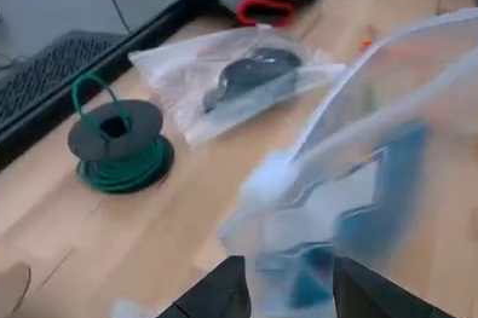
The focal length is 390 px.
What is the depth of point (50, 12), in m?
2.333
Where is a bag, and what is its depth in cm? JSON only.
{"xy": [222, 74], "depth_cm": 34.5}
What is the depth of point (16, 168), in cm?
30.9
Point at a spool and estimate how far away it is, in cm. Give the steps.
Pixel: (125, 152)
Edge pixels: (69, 146), (161, 115)
Span in the image = sqrt((161 - 69)^2 + (146 - 115)^2) = 97 px
True span: about 6.7 cm
Depth = focal length * true span / span in the image = 390 * 6.7 / 97 = 26.9 cm
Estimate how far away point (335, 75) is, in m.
0.356
